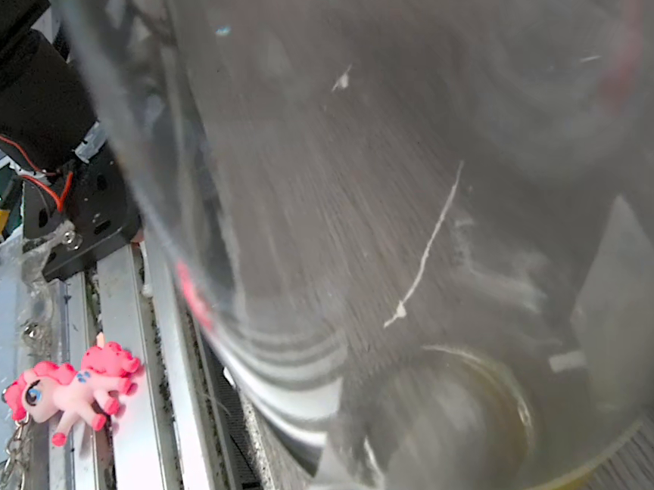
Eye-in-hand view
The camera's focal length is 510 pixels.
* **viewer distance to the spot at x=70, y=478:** 210 mm
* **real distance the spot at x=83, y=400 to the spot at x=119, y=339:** 31 mm
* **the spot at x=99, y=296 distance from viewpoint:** 262 mm
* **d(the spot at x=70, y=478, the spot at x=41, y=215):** 150 mm
